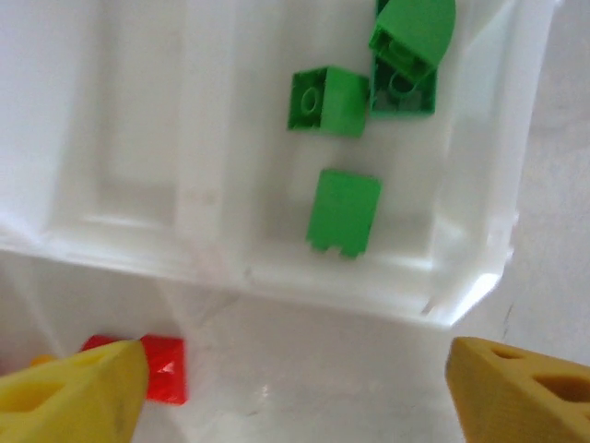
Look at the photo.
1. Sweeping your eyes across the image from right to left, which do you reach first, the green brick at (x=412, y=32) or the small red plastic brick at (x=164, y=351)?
The green brick
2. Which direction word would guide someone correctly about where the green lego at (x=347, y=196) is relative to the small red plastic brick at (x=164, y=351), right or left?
Right
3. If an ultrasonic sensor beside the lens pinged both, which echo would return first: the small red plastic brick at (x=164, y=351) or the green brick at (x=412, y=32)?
The green brick
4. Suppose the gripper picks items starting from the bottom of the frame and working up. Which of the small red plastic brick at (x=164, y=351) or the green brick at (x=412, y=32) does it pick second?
The green brick
